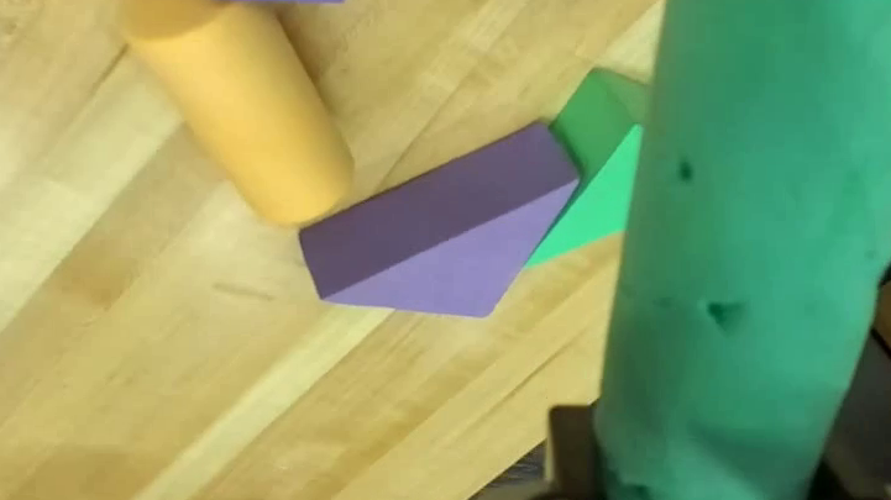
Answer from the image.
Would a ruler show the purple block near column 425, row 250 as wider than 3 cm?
yes

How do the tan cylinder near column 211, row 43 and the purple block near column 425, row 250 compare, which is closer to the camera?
The tan cylinder is nearer the lens.

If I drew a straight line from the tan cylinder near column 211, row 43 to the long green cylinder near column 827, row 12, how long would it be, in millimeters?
Somewhere around 193 mm.

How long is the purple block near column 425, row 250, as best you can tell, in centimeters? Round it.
10 cm or so.

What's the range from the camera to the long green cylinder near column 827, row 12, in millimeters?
Somewhere near 95 mm.

